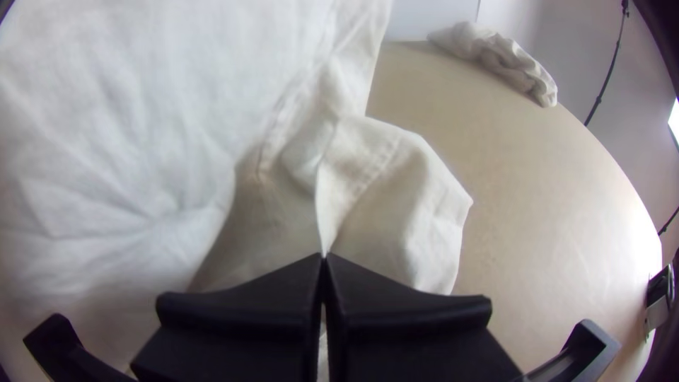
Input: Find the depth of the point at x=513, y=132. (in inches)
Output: 8.8 in.
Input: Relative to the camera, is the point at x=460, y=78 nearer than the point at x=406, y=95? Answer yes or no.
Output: No.
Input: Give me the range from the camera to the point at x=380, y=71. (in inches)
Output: 11.8 in.
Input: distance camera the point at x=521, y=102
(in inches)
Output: 10.8 in.
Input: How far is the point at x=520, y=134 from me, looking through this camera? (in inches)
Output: 8.8 in.
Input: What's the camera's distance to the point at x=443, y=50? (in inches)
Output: 15.0 in.
